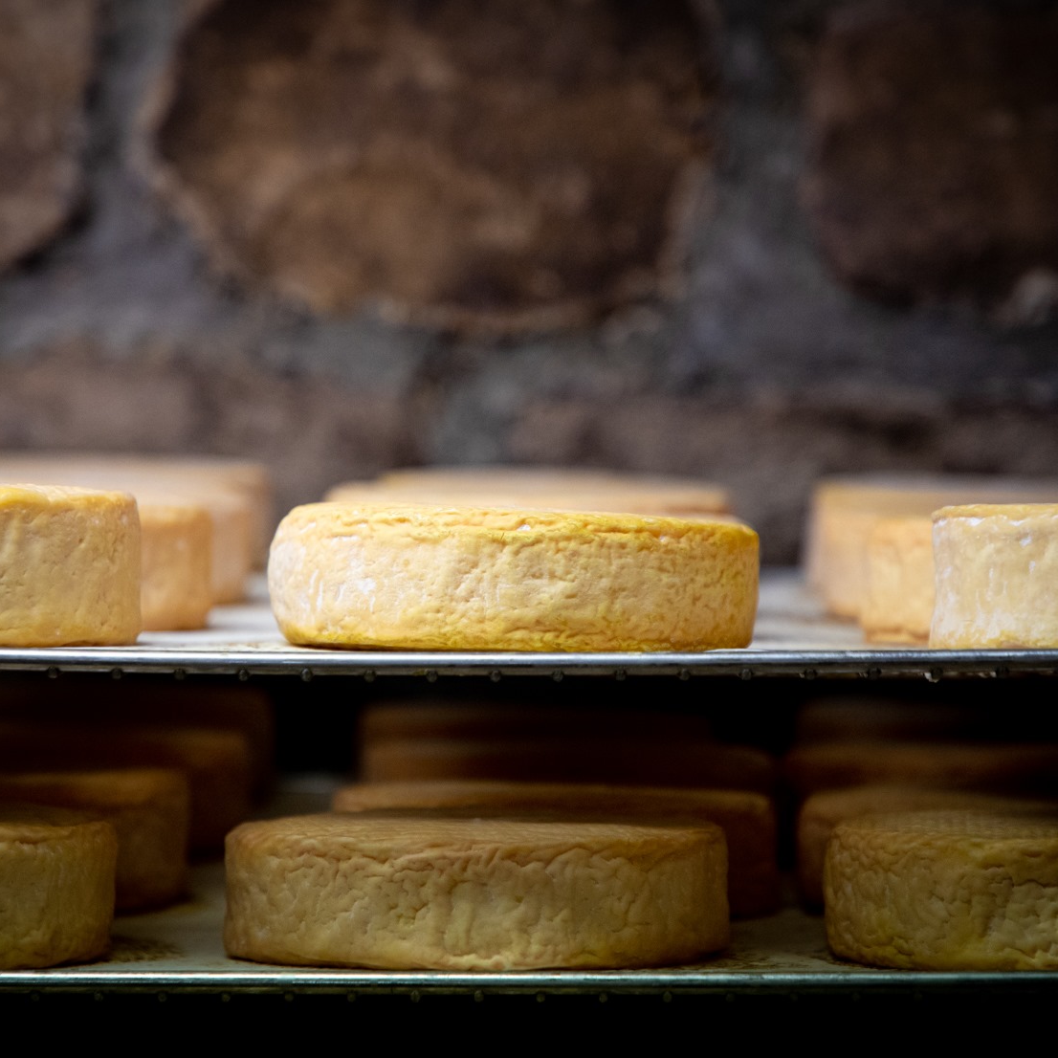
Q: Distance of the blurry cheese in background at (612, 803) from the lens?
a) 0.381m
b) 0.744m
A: b) 0.744m
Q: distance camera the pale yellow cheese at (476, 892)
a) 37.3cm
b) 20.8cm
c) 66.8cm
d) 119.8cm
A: c) 66.8cm
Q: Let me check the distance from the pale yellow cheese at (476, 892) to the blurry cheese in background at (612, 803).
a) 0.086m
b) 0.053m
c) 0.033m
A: a) 0.086m
